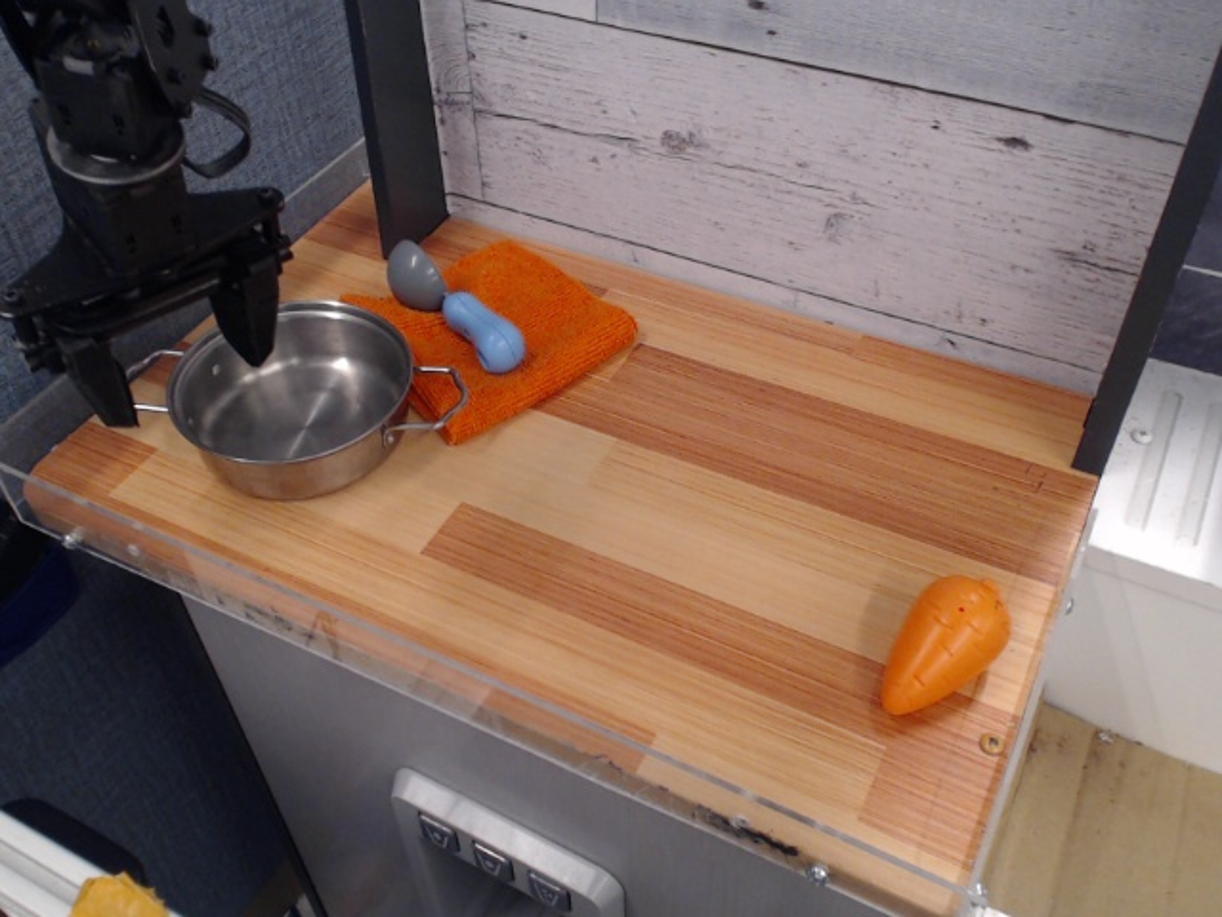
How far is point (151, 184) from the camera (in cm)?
37.0
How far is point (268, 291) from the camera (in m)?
0.432
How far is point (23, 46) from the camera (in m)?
0.336
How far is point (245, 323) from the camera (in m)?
0.442
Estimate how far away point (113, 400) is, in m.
0.413
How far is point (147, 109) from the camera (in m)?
0.349
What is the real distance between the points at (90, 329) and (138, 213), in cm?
4.9
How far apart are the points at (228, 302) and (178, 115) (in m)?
0.101
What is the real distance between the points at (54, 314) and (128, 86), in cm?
9.2
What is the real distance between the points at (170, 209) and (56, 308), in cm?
4.9
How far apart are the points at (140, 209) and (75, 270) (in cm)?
3.6
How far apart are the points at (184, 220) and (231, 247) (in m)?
0.036
